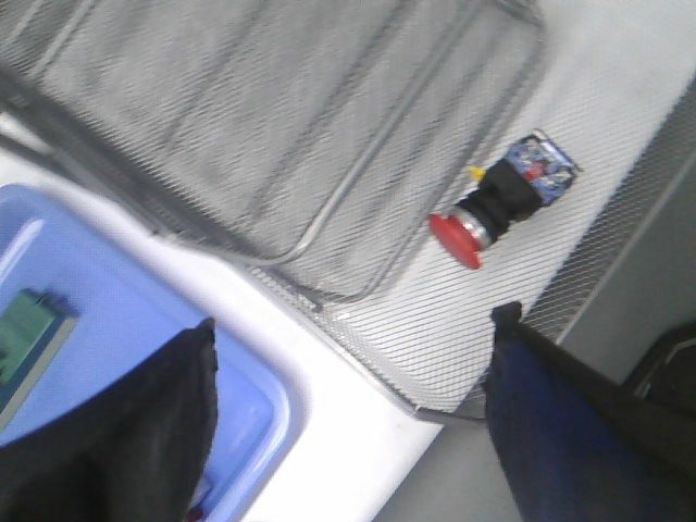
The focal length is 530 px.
Relative to the camera, the point at 547,241 sits at a depth of 390 mm.
The image puts the point at 224,47 at a depth of 431 mm.
Measured from the camera, the point at 333,353 is 415 mm away.
